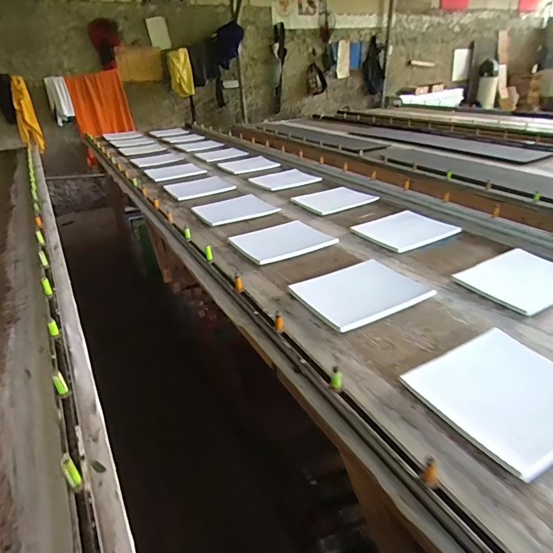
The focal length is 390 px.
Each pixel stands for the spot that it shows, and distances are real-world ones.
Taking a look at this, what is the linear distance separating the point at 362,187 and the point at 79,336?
1249 millimetres

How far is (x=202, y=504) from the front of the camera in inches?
57.76

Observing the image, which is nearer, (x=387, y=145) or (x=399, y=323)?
(x=399, y=323)

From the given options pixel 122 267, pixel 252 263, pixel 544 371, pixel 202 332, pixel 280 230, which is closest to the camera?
pixel 544 371

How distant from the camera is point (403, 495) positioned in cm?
51.1

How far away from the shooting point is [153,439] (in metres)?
1.717

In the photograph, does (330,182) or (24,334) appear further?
(330,182)

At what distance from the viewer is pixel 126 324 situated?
2.385 meters

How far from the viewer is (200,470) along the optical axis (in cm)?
152.1

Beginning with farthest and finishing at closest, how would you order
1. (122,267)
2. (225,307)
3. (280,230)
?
(122,267)
(280,230)
(225,307)

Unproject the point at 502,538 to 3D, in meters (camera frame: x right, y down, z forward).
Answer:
(0.275, 0.318, 0.474)

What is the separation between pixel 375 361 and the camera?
28.99 inches

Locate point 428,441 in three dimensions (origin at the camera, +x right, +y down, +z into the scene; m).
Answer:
(0.227, 0.248, 0.585)

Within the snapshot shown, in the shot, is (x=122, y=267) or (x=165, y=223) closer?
(x=165, y=223)

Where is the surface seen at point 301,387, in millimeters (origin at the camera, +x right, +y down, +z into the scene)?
(45, 195, 687)

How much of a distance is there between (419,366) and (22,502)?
0.642 meters

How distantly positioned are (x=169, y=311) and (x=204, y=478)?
3.594 feet

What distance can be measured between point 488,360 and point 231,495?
3.663ft

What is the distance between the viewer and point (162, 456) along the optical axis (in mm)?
1651

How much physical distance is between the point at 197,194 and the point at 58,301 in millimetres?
830

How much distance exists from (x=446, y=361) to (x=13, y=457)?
72.1 cm

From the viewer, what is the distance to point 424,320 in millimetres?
842

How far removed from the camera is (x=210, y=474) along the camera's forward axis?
1.491 meters
